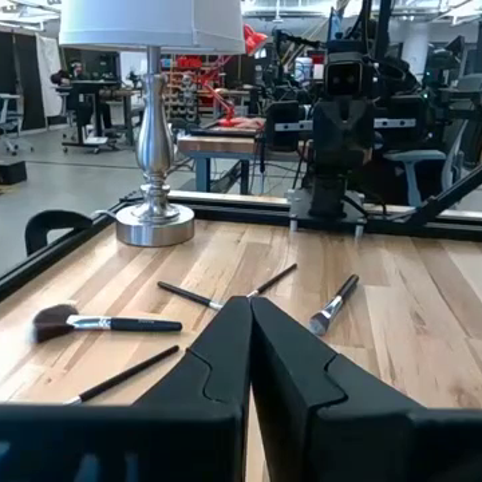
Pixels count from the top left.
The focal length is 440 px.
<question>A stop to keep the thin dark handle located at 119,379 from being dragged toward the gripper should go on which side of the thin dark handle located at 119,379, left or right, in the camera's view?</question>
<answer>Right.</answer>
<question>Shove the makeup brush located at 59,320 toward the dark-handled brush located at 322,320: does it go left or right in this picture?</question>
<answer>Right.</answer>
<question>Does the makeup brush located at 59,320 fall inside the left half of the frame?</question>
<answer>Yes.</answer>
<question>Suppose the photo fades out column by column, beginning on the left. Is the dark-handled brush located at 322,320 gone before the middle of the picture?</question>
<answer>No.</answer>
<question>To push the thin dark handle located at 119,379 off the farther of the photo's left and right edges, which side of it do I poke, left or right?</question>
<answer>Left.</answer>
